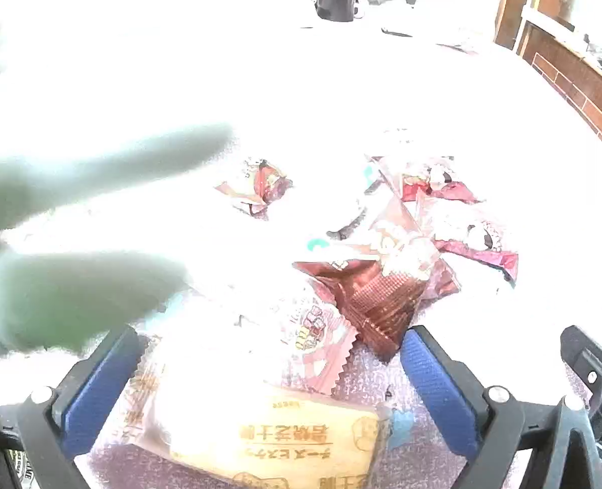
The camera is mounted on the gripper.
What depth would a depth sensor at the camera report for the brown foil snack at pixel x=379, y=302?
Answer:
About 9.9 cm.
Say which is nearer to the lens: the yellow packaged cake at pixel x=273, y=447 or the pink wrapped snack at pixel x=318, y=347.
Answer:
The yellow packaged cake.
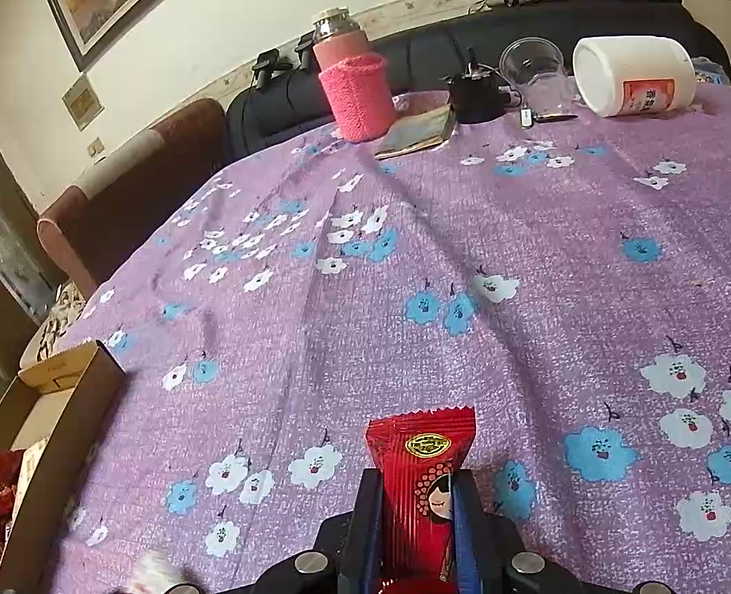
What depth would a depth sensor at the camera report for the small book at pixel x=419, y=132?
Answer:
About 45.0 cm.
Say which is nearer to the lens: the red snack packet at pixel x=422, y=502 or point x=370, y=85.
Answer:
The red snack packet at pixel x=422, y=502.
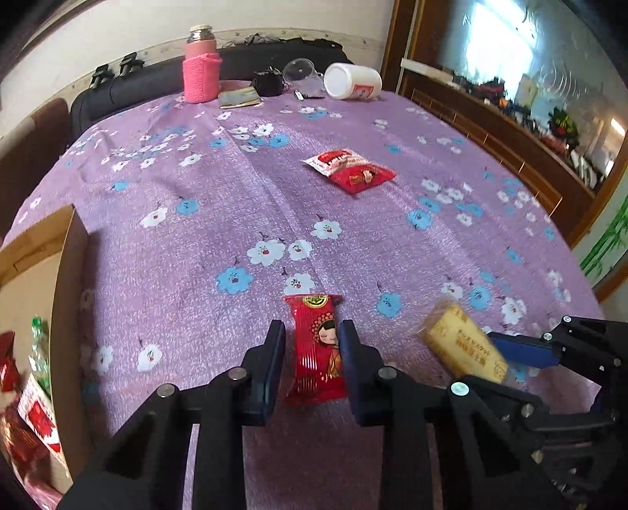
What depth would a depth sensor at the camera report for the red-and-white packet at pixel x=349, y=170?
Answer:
About 21.9 cm.
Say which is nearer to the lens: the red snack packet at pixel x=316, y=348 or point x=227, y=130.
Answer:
The red snack packet at pixel x=316, y=348.
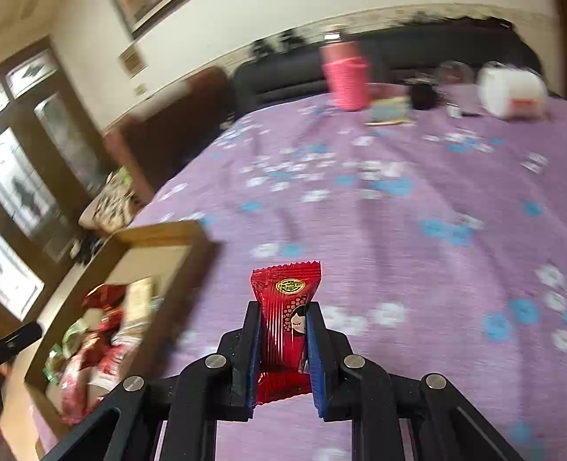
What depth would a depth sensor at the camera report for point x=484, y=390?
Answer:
About 11.9 cm.
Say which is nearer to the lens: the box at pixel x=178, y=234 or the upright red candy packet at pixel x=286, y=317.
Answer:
The upright red candy packet.
